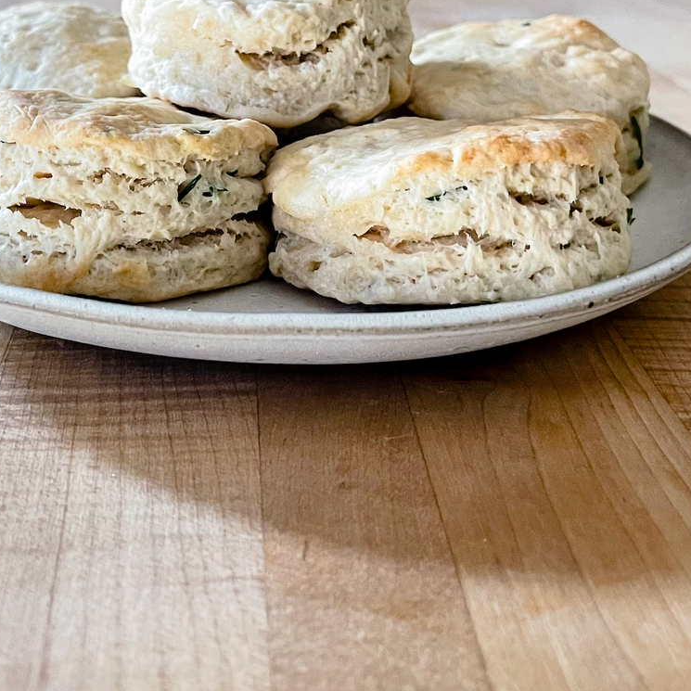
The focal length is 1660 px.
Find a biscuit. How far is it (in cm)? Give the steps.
Pixel: (452, 210)
Edge pixels: (274, 218), (627, 201)
Span in the image = √((627 - 274)² + (218 - 201)²) = 353 px
Actual span ≈ 7.2 cm
Depth = focal length × actual span / span in the image = 1660 × 7.2 / 353 = 33.9 cm
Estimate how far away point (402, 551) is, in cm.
29.2
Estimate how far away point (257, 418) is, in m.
0.327
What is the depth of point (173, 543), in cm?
29.4
